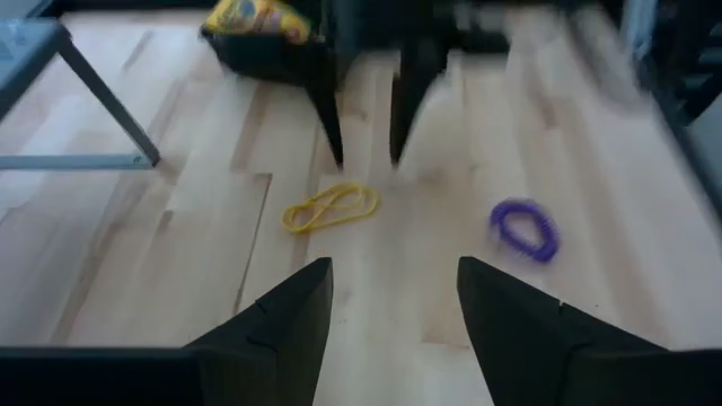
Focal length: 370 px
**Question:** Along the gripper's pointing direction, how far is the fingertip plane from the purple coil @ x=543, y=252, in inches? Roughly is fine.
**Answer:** 6

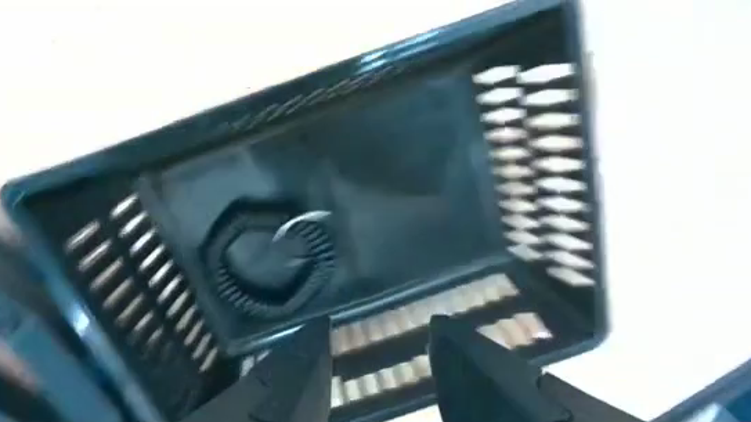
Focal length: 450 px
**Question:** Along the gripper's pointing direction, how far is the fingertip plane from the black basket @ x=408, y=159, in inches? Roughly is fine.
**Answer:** 3

